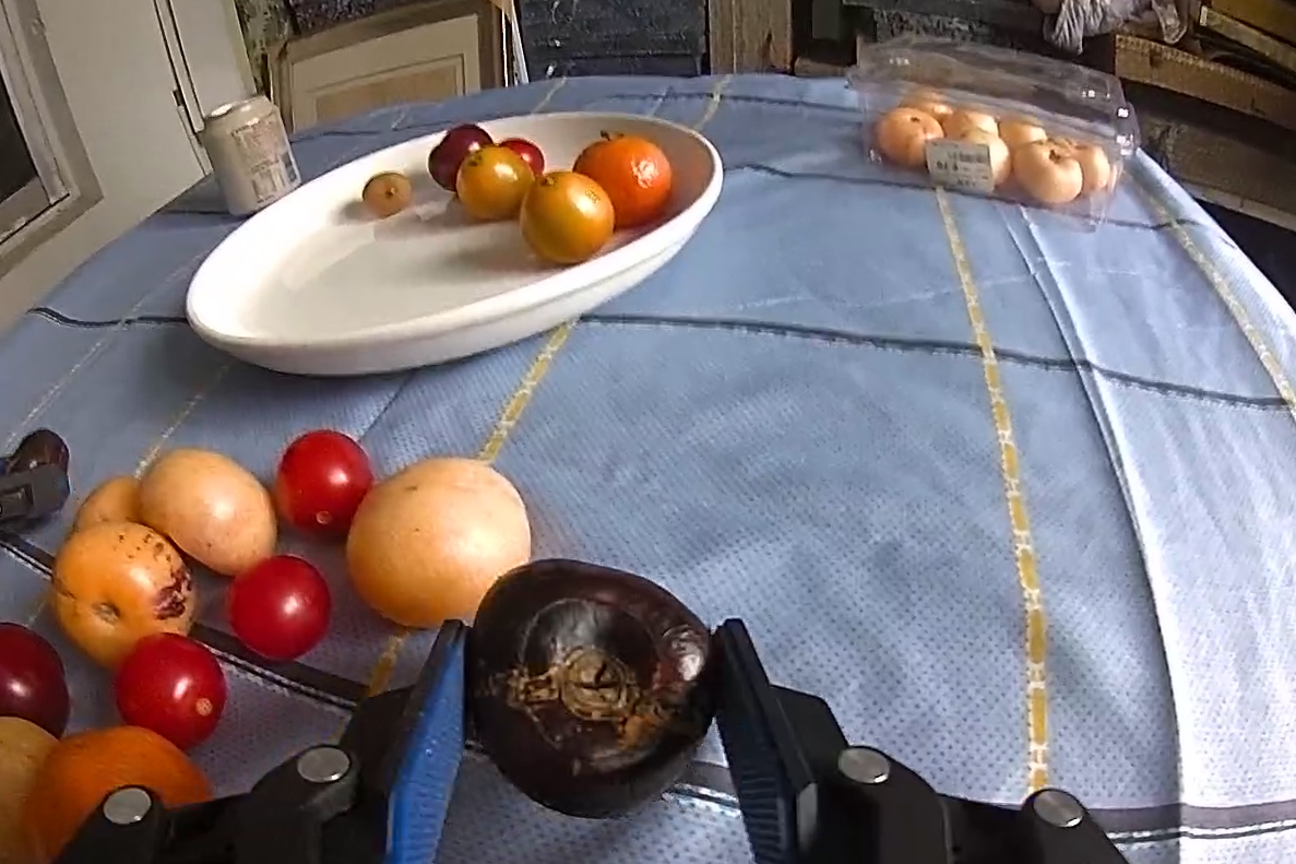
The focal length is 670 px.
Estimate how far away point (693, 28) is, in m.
1.109
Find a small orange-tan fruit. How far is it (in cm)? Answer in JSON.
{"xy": [1046, 169], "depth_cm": 28.4}
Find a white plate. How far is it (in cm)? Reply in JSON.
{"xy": [312, 287], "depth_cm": 31.0}
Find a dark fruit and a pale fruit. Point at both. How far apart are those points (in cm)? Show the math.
Dark fruit: at (585, 701), depth ~ 10.6 cm
Pale fruit: at (439, 529), depth ~ 15.3 cm
Offset in the image plane ~ 4.2 cm
Depth offset = 15.3 - 10.6 = 4.7 cm
Distance = sqrt(offset in the image plane**2 + depth offset**2) = sqrt(4.2**2 + 4.7**2) = 6.3 cm
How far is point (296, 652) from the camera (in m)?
0.157
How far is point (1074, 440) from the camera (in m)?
0.176
